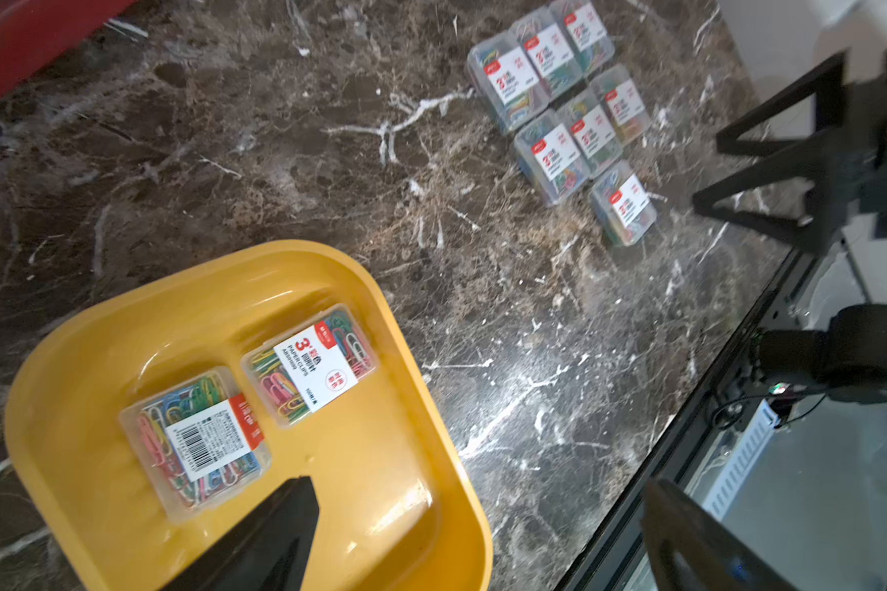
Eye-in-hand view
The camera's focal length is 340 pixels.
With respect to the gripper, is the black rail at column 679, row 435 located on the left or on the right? right
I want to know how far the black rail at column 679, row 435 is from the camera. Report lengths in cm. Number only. 38.1
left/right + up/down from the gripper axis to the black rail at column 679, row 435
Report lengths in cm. right by 22.8; down by 20.9
